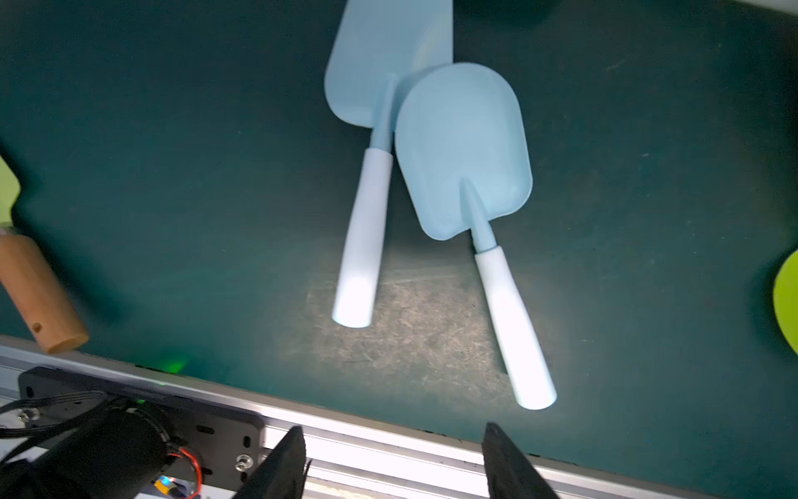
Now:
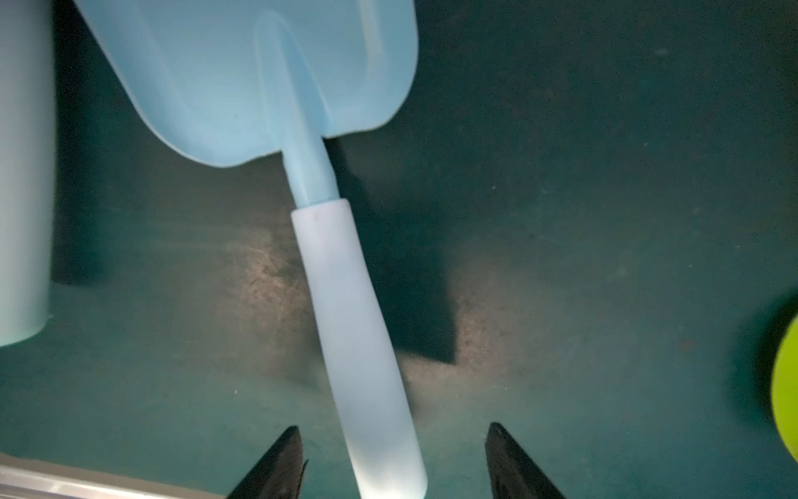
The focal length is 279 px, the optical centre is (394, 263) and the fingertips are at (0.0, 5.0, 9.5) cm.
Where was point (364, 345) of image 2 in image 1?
[516, 319]
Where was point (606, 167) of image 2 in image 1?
[628, 209]
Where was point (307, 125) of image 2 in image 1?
[483, 216]
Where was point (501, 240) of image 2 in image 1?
[577, 254]
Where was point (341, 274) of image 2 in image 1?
[501, 281]
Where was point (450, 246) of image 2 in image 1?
[550, 261]
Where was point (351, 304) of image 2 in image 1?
[506, 294]
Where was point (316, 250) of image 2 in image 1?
[488, 271]
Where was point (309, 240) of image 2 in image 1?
[484, 268]
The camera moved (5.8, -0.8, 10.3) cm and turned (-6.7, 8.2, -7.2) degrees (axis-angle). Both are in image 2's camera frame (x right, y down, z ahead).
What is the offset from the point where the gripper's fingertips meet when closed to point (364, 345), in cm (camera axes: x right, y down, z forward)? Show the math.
In image 1: (516, 319)
Lens distortion: small
Corrected for the turn = (516, 319) rotated by (6.7, -8.2, 7.2) degrees = (464, 295)
Shift in x = 464 - 364 = 100 px
Pixels from centre = 464 - 394 = 70 px
Depth = (focal length * move right - pixels from centre * move ahead) / shift = (279 * 5.8 - 70 * 10.3) / 100 = (1618.2 - 721) / 100 = 897.2 / 100 = 9.0 cm
Right of the camera = (x - centre x) * depth / focal length = (364 - 394) * 9.0 / 279 = -1.0 cm
Down from the camera = (y - centre y) * depth / focal length = (345 - 263) * 9.0 / 279 = 2.6 cm
Offset = (right, down, depth) - fingertips = (-1.0, 2.6, 9.0) - (0.0, 5.0, 9.5) = (-1.0, -2.4, -0.5) cm
Would closing now pinch that exact spot? no
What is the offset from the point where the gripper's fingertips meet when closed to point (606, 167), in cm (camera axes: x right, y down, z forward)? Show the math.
In image 1: (628, 209)
Lens distortion: small
Corrected for the turn = (628, 209) rotated by (6.7, -8.2, 7.2) degrees = (577, 207)
Shift in y = 207 - 167 = 40 px
Pixels from centre = 207 - 263 = -56 px
Depth = (focal length * move down - pixels from centre * move ahead) / shift = (279 * (-0.8) - (-56) * 10.3) / 40 = (-223.2 - (-576.8)) / 40 = 353.6 / 40 = 8.8 cm
Right of the camera = (x - centre x) * depth / focal length = (606 - 394) * 8.8 / 279 = 6.7 cm
Down from the camera = (y - centre y) * depth / focal length = (167 - 263) * 8.8 / 279 = -3.0 cm
Offset = (right, down, depth) - fingertips = (6.7, -3.0, 8.8) - (0.0, 5.0, 9.5) = (6.7, -8.0, -0.7) cm
Would closing now pinch that exact spot? no
